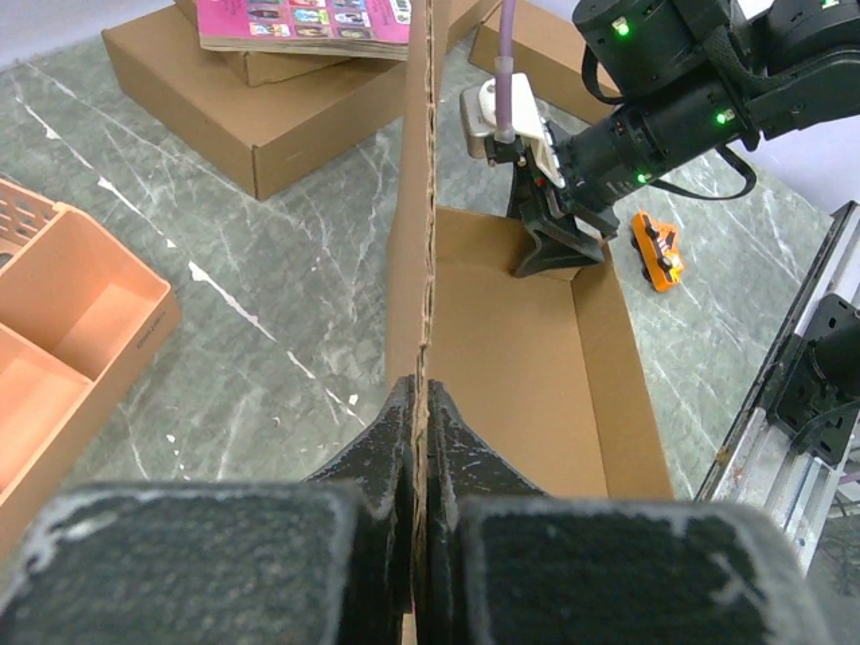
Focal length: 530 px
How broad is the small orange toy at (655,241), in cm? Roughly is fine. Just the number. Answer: 4
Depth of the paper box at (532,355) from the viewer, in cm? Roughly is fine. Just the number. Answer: 45
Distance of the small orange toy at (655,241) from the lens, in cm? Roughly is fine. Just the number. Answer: 52
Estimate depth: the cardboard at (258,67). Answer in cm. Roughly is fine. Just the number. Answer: 44
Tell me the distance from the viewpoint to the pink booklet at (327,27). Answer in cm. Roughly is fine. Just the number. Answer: 45
